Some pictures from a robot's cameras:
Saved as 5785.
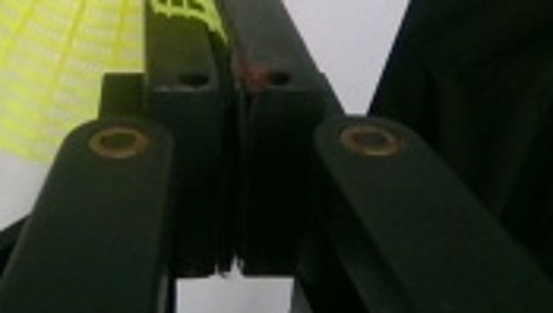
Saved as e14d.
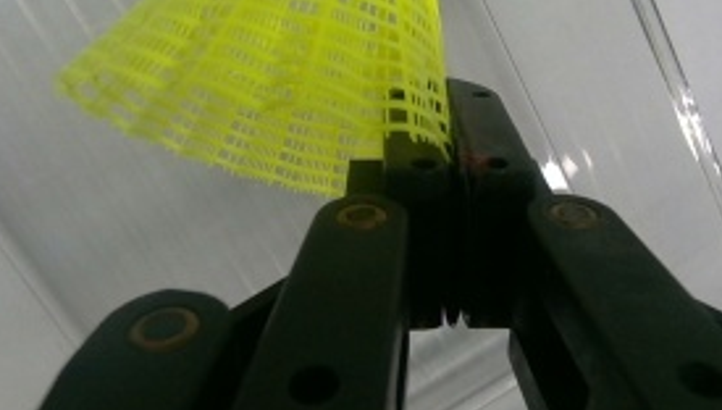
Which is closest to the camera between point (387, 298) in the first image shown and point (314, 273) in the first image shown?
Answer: point (387, 298) in the first image shown
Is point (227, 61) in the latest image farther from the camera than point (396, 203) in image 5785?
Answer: Yep
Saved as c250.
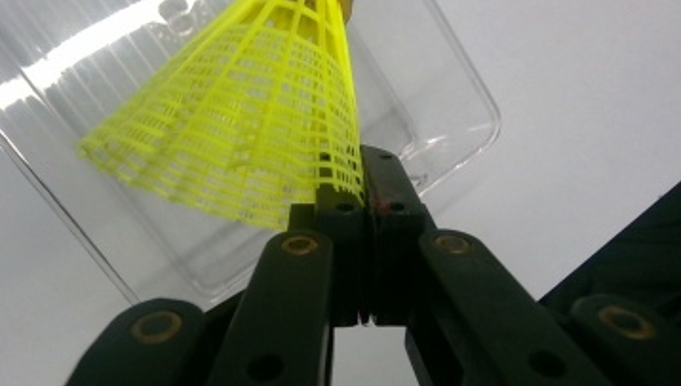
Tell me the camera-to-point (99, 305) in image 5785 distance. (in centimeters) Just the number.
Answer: 5.7
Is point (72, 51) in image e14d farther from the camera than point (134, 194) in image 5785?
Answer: Yep
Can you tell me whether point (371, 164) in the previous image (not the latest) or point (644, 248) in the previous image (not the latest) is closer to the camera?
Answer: point (644, 248) in the previous image (not the latest)
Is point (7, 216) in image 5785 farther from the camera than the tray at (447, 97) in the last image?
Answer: Nope
